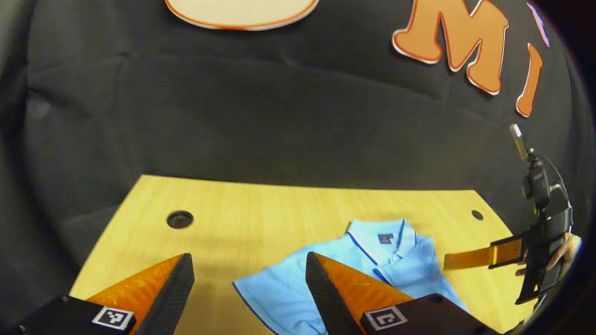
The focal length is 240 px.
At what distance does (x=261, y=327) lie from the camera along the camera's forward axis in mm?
268

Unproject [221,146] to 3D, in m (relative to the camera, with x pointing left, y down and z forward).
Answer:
(0.171, -0.055, 0.497)

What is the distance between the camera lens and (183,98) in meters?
0.41

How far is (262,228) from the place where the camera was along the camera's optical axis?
47.0 cm

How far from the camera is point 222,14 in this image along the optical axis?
31.4cm

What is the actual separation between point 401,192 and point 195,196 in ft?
1.96

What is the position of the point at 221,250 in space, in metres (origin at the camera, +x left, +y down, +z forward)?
(0.139, 0.179, 0.394)

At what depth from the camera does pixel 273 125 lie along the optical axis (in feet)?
1.58

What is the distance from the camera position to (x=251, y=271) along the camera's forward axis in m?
0.37

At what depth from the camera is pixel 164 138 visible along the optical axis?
455mm

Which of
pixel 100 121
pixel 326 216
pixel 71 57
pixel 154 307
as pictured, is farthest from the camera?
pixel 326 216

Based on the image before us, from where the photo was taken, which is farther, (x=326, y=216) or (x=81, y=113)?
(x=326, y=216)

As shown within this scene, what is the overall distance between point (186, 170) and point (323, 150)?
33.8 cm

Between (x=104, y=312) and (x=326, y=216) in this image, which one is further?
(x=326, y=216)

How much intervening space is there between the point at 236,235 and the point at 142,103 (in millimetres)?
380

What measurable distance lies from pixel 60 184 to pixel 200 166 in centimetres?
35.2

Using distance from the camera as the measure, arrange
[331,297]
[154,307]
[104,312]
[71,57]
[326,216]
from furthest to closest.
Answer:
[326,216] → [71,57] → [331,297] → [154,307] → [104,312]

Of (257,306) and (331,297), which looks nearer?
(331,297)

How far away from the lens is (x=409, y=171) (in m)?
0.61

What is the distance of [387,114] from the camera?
19.07 inches

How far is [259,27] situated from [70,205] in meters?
0.60

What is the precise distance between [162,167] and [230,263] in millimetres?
327

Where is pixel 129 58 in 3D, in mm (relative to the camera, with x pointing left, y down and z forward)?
(329, -261, 330)
